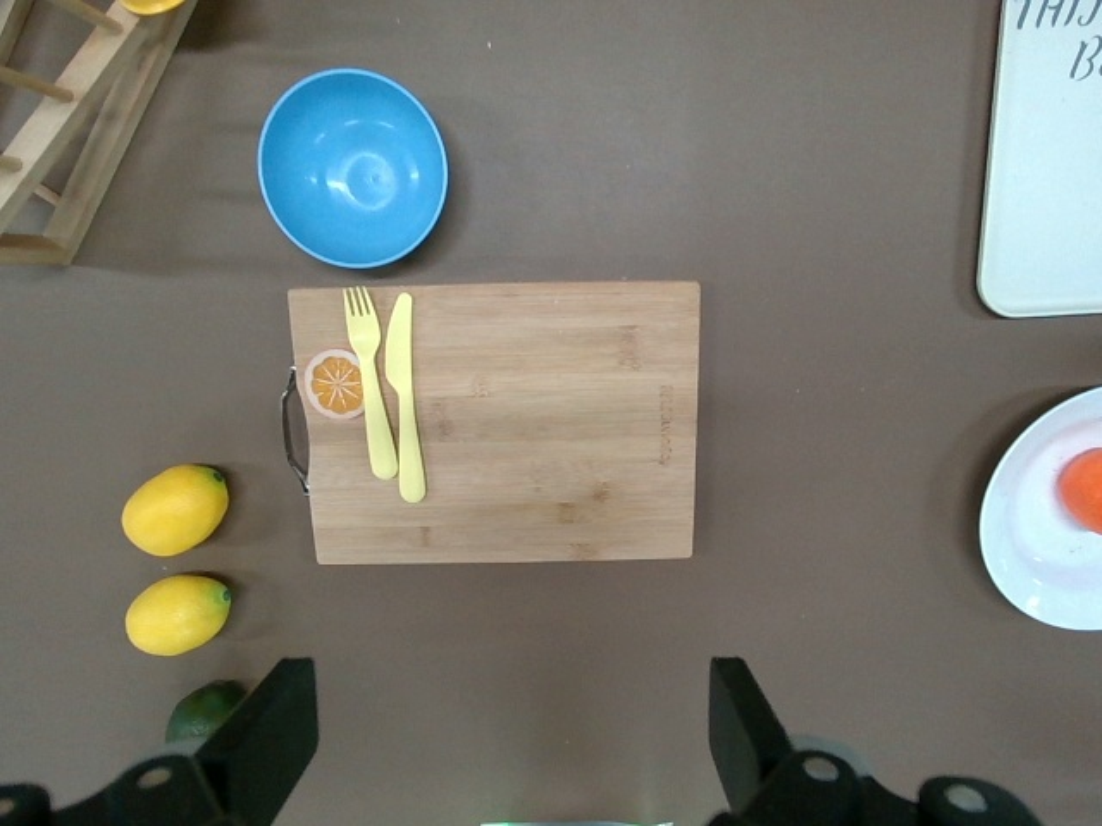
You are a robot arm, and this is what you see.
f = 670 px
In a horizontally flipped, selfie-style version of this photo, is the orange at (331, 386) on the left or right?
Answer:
Right.
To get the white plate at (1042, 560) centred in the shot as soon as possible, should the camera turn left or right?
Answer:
Right.
